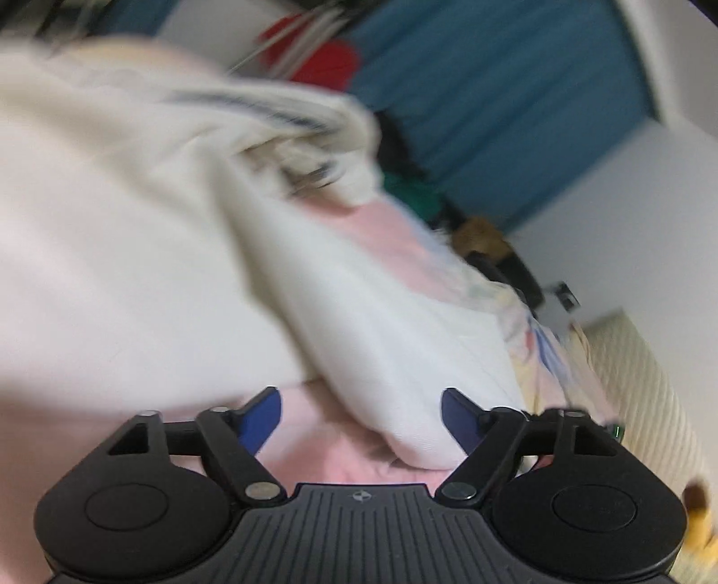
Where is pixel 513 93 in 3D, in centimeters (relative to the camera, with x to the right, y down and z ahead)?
(90.9, -129.1, 155.9)

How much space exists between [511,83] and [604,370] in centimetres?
170.5

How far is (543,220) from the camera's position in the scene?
83.39 inches

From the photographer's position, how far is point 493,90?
1.547 metres

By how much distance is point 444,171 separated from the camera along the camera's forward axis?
1911mm

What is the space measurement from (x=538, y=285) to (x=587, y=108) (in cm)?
131.0

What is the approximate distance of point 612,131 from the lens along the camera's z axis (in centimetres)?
167.4

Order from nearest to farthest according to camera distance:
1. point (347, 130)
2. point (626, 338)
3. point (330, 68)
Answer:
point (347, 130) < point (330, 68) < point (626, 338)

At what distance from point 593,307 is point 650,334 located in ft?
1.337

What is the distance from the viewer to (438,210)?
142.4cm

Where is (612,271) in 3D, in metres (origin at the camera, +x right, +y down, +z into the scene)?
(1.515, -0.238, 1.615)

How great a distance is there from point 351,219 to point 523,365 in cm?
53.8

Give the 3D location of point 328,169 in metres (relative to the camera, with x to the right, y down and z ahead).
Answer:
(-0.042, -0.189, 0.426)

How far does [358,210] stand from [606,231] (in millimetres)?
1982

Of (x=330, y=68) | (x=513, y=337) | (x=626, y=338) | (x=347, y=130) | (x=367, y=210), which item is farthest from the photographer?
(x=626, y=338)

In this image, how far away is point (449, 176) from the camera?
193.7 centimetres

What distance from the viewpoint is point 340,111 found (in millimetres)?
402

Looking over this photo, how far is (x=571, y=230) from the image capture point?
1.924 m

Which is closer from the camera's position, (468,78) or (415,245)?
(415,245)

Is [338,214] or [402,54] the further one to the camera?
[402,54]

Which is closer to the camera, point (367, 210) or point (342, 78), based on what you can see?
point (367, 210)

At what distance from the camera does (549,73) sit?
4.739 feet

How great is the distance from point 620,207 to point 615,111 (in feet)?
2.437
